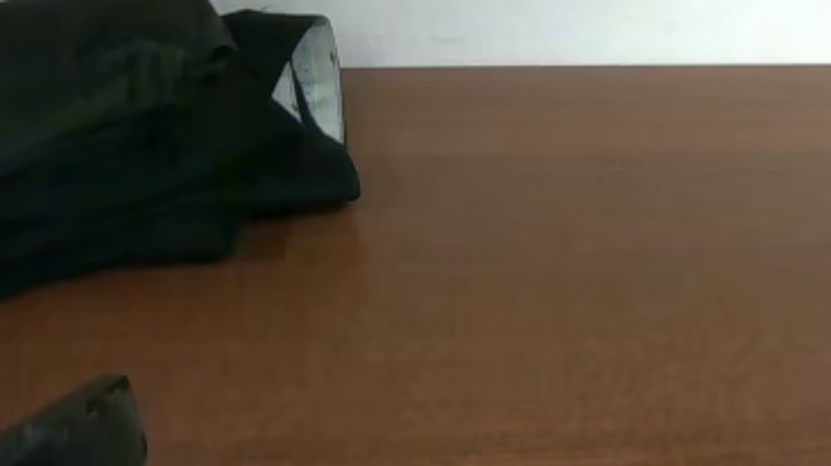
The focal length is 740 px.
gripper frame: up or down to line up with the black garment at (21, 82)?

The gripper should go down.

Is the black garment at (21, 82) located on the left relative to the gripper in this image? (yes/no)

Yes

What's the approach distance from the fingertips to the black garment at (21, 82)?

It's 0.308 metres.

